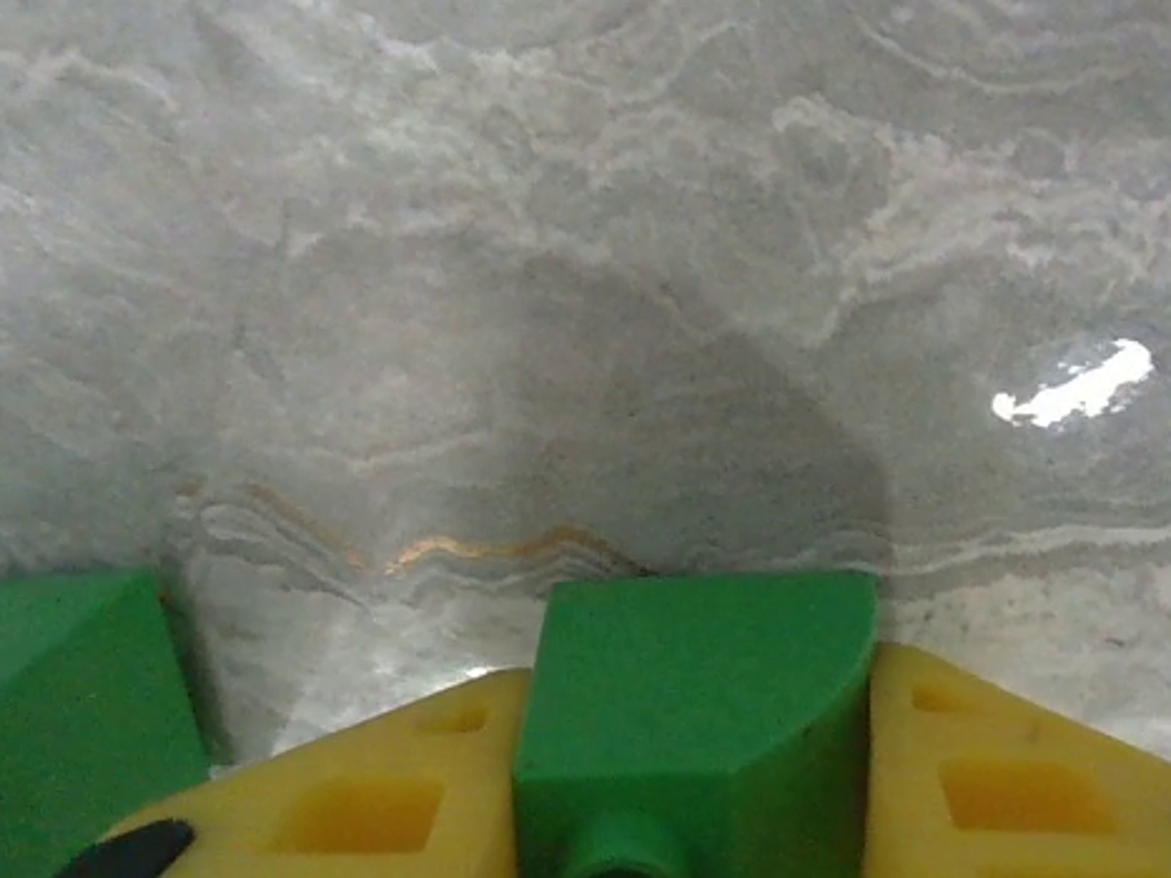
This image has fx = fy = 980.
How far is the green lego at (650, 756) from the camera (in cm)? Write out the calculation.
True span: about 2.6 cm
Edges: (517, 756), (866, 756)
Apparent span = 866 - 517 = 349 px
Depth = focal length * true span / apparent span = 980 * 2.6 / 349 = 7.3 cm
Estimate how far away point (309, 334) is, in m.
0.095
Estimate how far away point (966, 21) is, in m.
0.084
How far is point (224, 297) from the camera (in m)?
0.094
